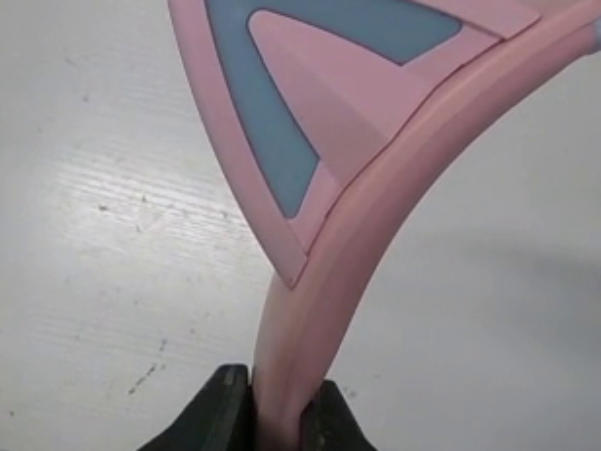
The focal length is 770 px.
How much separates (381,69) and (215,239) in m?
0.366

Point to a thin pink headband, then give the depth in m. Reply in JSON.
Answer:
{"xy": [356, 239], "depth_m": 0.121}

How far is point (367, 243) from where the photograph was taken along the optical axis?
0.122 m

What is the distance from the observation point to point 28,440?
0.464m

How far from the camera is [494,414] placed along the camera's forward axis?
46.4 centimetres

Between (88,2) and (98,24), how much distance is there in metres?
0.015

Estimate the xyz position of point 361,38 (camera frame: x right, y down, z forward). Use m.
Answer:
(0.009, -0.027, 0.117)

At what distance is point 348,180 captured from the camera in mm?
120

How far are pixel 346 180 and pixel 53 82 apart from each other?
0.407m

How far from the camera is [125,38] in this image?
1.602 feet

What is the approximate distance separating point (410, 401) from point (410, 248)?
0.308 ft

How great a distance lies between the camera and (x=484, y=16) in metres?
0.117

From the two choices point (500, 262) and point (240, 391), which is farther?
point (500, 262)

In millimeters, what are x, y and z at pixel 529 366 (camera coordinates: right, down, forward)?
(142, 87, 467)

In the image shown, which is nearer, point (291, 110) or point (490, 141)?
point (291, 110)

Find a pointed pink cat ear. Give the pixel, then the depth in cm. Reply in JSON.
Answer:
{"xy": [309, 81], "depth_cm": 11.7}

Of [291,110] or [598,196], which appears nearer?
[291,110]

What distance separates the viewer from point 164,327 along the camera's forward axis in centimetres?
47.0

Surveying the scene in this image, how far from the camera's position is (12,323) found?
1.545ft
